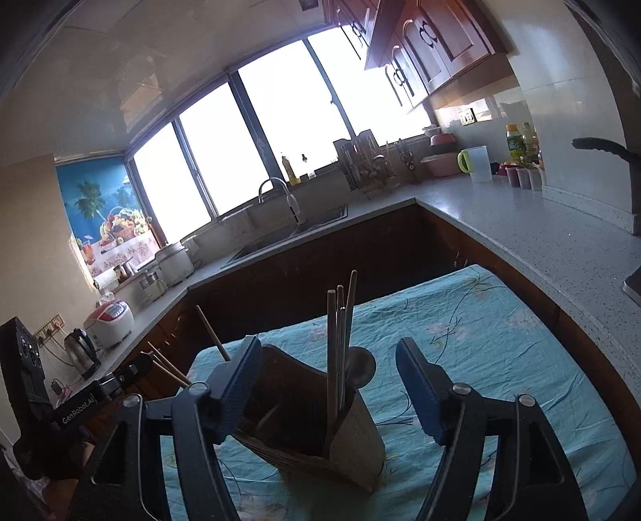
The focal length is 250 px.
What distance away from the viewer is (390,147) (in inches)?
52.31

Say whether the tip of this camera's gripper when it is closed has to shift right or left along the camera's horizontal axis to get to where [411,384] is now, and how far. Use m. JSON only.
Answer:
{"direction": "right", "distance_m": 0.036}

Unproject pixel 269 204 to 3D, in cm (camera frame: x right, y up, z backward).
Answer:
(-39.8, 50.4, -168.1)

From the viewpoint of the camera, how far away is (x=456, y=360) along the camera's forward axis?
1.015 ft

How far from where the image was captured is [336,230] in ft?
3.878

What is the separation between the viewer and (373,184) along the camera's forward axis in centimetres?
143.6

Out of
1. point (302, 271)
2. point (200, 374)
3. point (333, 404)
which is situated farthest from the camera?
point (302, 271)

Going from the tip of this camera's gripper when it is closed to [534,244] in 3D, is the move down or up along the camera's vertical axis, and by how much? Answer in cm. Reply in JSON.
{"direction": "up", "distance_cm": 9.7}

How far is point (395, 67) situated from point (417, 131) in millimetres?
585

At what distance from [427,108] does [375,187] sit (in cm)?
85.6

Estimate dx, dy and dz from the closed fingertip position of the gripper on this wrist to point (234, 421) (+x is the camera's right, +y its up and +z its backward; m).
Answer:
(-0.036, -0.019, 0.052)

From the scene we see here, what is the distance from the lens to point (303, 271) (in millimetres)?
1287

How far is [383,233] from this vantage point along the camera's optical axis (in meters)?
1.164

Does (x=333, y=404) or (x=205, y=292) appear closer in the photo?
(x=333, y=404)

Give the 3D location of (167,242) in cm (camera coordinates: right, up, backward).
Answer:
(-156.0, 32.3, -205.7)

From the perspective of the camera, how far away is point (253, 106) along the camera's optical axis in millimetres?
1561

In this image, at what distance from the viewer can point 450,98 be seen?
1.012 meters

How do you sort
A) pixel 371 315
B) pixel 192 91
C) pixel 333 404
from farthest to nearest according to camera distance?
pixel 192 91 → pixel 371 315 → pixel 333 404

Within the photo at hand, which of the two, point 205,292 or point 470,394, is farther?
point 205,292

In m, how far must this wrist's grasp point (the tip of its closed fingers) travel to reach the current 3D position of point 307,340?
0.394

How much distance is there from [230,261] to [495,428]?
156.6 centimetres

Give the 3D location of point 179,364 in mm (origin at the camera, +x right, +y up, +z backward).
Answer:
(-806, -496, -1126)

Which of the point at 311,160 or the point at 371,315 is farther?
the point at 311,160

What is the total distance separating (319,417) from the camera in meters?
0.202

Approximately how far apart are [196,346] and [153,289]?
0.619 meters

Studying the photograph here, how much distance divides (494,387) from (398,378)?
0.145 meters

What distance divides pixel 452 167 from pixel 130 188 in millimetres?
2693
